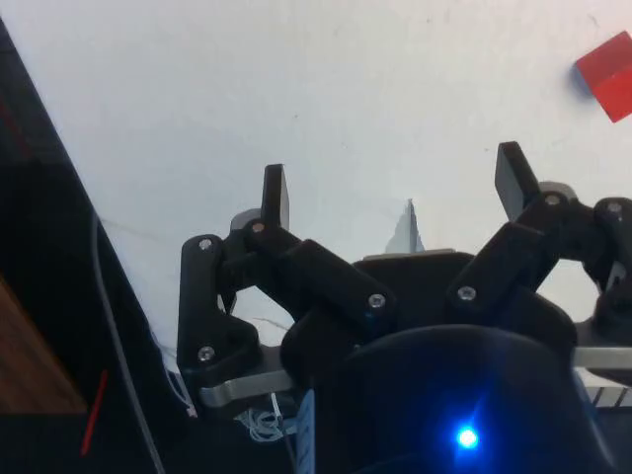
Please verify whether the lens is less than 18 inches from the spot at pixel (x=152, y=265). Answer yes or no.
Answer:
no
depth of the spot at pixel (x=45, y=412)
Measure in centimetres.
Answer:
113.8 centimetres
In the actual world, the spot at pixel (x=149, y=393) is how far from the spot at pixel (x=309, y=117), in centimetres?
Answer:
76.0 centimetres
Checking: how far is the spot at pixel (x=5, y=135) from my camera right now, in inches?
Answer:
45.8 inches
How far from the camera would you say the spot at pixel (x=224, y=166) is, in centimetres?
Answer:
66.3 centimetres
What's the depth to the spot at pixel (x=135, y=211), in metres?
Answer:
0.717 metres
